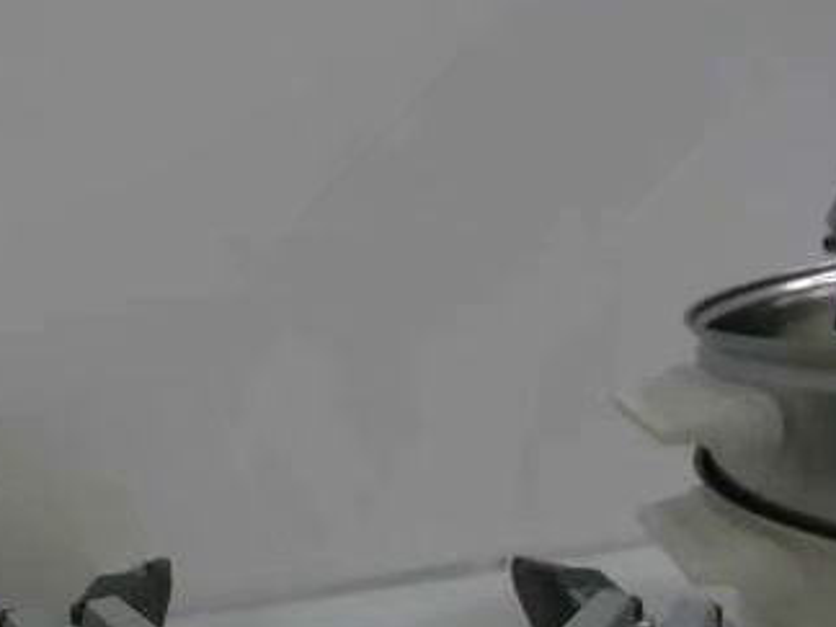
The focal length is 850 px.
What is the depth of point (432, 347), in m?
0.680
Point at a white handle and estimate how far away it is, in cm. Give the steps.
Location: (695, 411)
Opposite edges: (623, 407), (777, 407)
Span in pixels = 777 - 623 = 154 px
True span ~ 6.3 cm
Distance = focal length * true span / span in pixels = 850 * 6.3 / 154 = 34.8 cm
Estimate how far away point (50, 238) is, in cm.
68.5
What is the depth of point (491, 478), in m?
0.695
